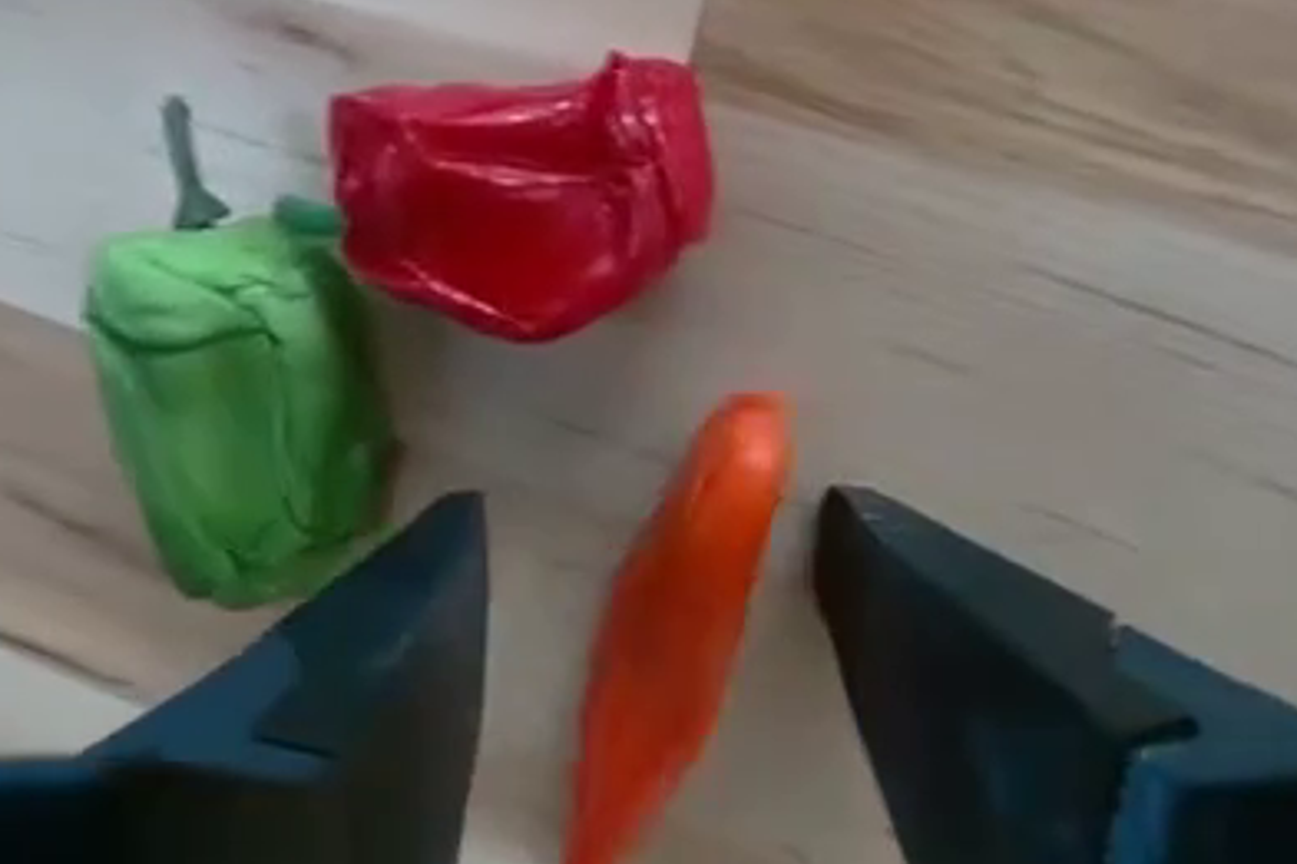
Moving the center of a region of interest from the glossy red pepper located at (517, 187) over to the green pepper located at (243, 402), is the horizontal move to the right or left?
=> left
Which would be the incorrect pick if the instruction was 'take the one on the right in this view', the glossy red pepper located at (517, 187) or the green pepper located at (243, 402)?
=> the green pepper
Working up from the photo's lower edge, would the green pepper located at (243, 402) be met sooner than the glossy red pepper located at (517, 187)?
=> yes
